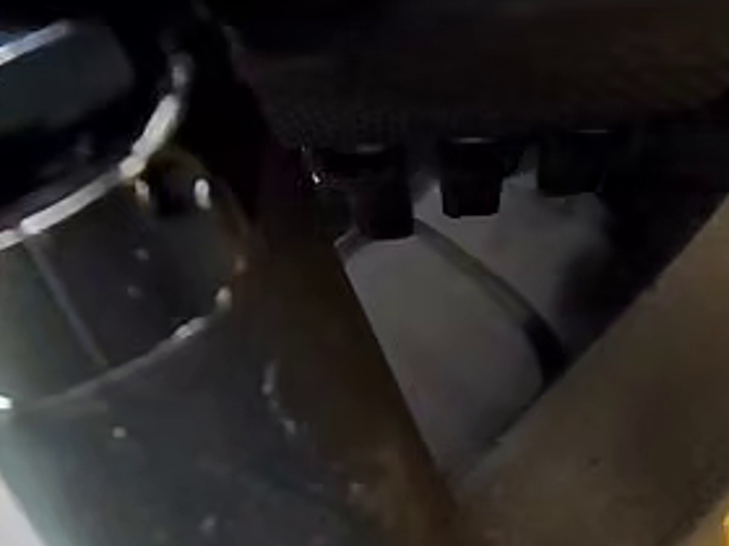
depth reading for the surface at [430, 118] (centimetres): 6.7
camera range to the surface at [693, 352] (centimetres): 10.8
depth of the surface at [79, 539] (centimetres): 5.8
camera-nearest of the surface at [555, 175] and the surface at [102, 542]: surface at [102, 542]
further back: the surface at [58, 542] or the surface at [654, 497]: surface at [654, 497]
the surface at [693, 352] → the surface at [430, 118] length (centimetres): 6.2
